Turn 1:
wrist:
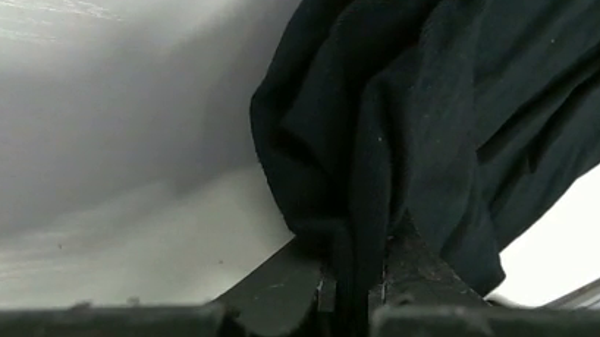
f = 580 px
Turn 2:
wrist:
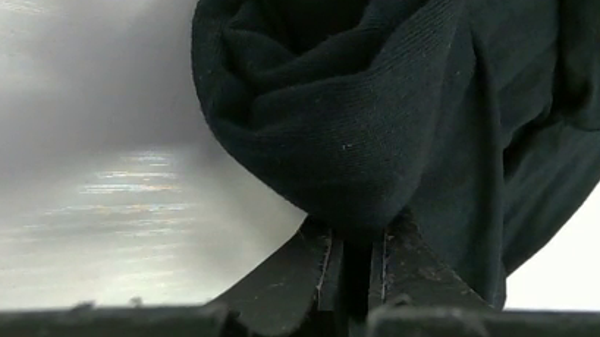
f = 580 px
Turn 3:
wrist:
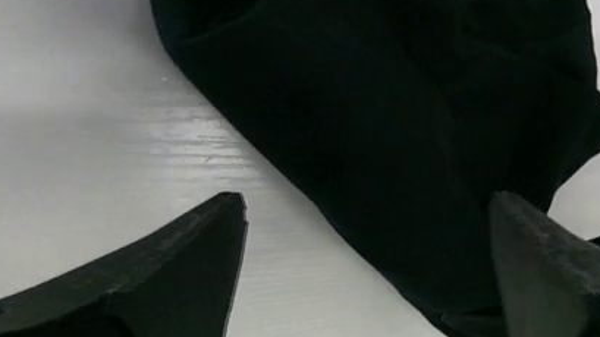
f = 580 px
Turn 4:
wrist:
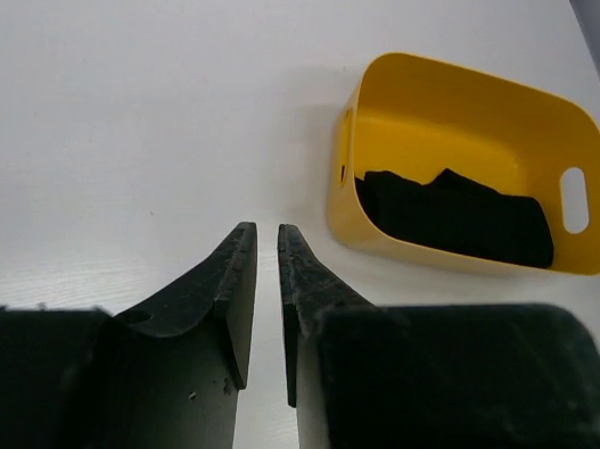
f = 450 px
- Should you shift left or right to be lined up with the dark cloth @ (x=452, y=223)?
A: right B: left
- A
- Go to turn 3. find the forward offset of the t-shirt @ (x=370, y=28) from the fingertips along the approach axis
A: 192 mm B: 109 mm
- B
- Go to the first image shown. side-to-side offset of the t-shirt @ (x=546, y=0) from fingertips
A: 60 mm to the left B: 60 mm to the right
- B
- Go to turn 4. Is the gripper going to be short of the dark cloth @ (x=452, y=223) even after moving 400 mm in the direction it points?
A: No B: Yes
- A
